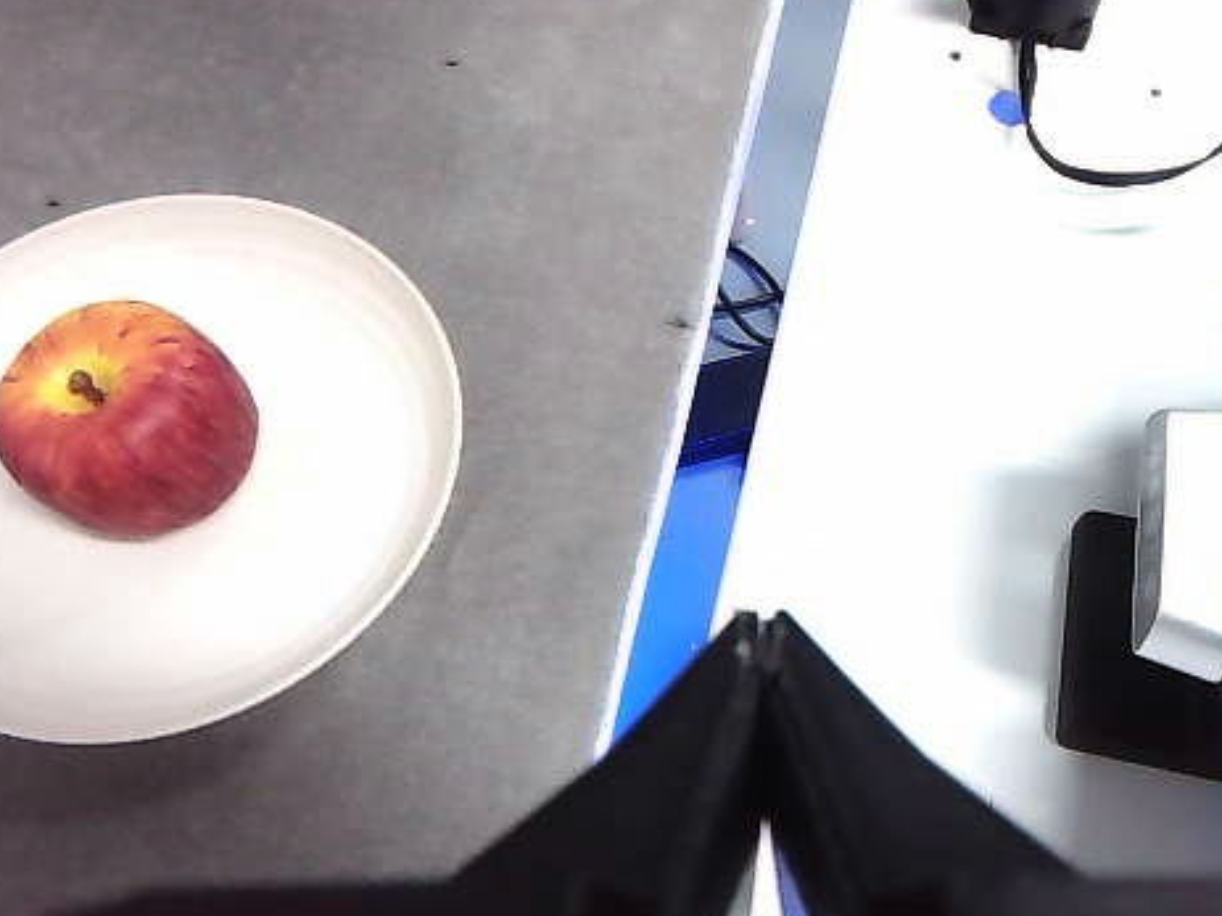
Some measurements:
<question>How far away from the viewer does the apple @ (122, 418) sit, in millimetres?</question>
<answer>384mm.</answer>
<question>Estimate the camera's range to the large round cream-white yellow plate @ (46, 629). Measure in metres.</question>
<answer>0.393m.</answer>
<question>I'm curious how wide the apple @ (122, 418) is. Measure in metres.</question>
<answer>0.079m.</answer>
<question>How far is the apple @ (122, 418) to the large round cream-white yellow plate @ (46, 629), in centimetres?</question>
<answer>7.5cm.</answer>
